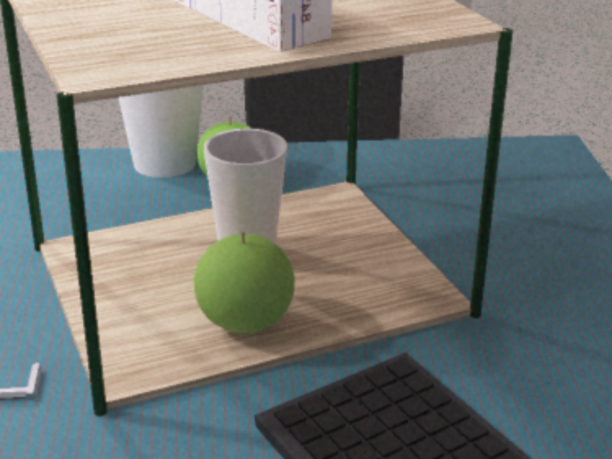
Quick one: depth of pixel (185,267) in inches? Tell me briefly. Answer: 33.8 inches or so.
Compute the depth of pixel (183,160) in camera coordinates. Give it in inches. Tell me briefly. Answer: 39.9 inches.
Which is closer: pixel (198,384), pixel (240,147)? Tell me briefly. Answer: Pixel (198,384), I think.
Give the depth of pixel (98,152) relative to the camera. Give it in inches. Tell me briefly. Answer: Estimated at 41.8 inches.
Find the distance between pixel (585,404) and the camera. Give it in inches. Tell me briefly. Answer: Close to 28.5 inches.
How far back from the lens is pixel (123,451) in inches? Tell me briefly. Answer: Pixel (123,451) sits about 26.7 inches away.
